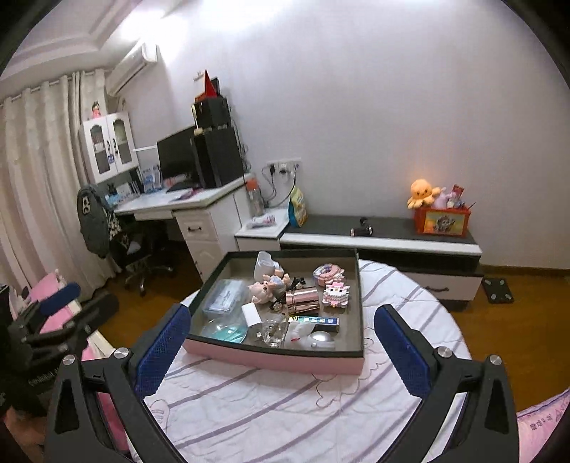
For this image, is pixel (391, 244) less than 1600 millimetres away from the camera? yes
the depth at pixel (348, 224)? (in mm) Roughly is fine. 1291 millimetres
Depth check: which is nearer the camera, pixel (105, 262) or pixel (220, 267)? pixel (220, 267)
